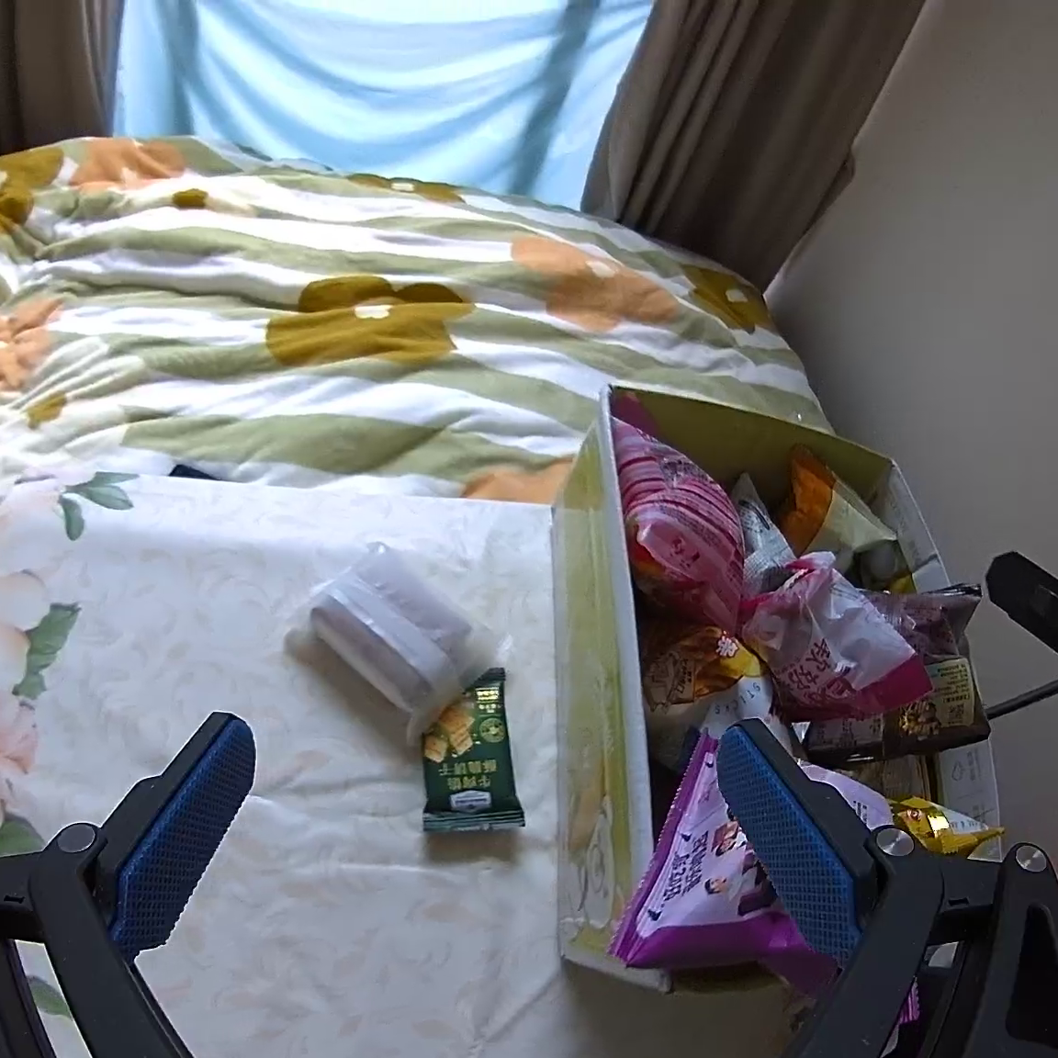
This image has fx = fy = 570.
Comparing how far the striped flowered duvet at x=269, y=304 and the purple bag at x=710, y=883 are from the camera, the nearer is the purple bag.
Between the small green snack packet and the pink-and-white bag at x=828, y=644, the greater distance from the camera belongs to the small green snack packet.
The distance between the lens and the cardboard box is 10.5 inches.
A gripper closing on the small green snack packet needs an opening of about 1.9 inches.
